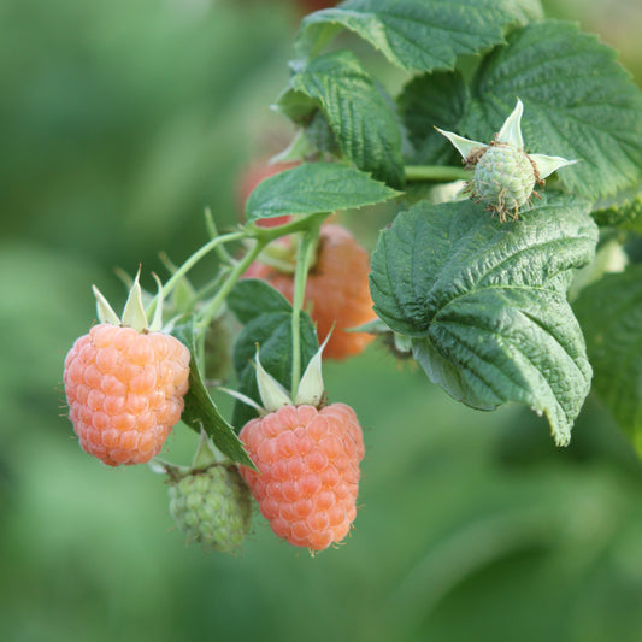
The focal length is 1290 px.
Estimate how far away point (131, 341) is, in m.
0.201
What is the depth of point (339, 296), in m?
0.249
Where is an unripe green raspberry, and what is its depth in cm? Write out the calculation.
Location: (505, 166)
Edges: (436, 128), (532, 189)
Size in the image = √((532 - 436)² + (189 - 128)²) = 114 px
Actual size ≈ 1.7 cm
Depth = focal length · actual size / size in the image = 1290 · 1.7 / 114 = 19.2 cm
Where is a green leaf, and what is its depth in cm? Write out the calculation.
Location: (492, 301)
Edges: (407, 212), (583, 400)
Size in the image = √((583 - 407)² + (400 - 212)²) = 258 px
Actual size ≈ 3.9 cm
Depth = focal length · actual size / size in the image = 1290 · 3.9 / 258 = 19.5 cm
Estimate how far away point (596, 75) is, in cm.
21.9
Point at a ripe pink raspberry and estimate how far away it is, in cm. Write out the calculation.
Location: (306, 471)
Edges: (299, 406), (314, 549)
Size in the image = √((314 - 299)² + (549 - 406)²) = 144 px
Actual size ≈ 2.3 cm
Depth = focal length · actual size / size in the image = 1290 · 2.3 / 144 = 20.6 cm
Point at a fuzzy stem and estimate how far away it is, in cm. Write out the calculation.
Location: (299, 299)
Edges: (292, 398), (312, 224)
Size in the image = √((312 - 292)² + (398 - 224)²) = 175 px
Actual size ≈ 3.0 cm
Depth = focal length · actual size / size in the image = 1290 · 3.0 / 175 = 22.1 cm
